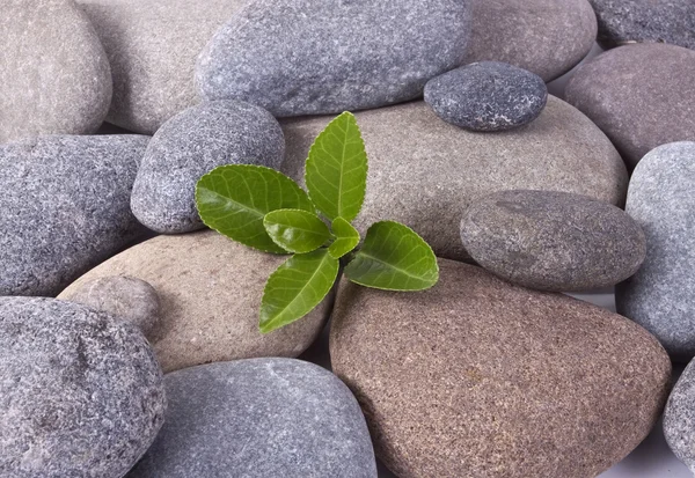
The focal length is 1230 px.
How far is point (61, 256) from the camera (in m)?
0.463
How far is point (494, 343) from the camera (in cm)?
40.8
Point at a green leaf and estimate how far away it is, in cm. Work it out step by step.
Position in the image: (247, 201)
Edge pixels: (196, 199), (313, 205)
Size in pixels = sqrt((313 - 196)^2 + (205 - 199)^2) = 117 px
True size: about 4.1 cm
Depth = focal length * true size / size in pixels = 1230 * 4.1 / 117 = 43.1 cm
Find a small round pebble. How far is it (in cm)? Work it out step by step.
Position in the image: (487, 96)
Edge pixels: (425, 96), (547, 96)
Size in pixels = 547 - 425 = 122 px
True size: about 4.7 cm
Depth = focal length * true size / size in pixels = 1230 * 4.7 / 122 = 47.4 cm
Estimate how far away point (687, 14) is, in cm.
58.0
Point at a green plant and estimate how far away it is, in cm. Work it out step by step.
Position in the image: (307, 233)
Edge pixels: (198, 182), (437, 277)
Size in pixels = sqrt((437 - 198)^2 + (277 - 182)^2) = 257 px
True size: about 8.9 cm
Depth = focal length * true size / size in pixels = 1230 * 8.9 / 257 = 42.6 cm
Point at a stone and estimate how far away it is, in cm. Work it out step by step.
Position in the image: (466, 166)
Edge pixels: (283, 168), (621, 161)
Size in pixels = sqrt((621 - 283)^2 + (168 - 161)^2) = 338 px
True size: about 13.2 cm
Depth = focal length * true size / size in pixels = 1230 * 13.2 / 338 = 48.0 cm
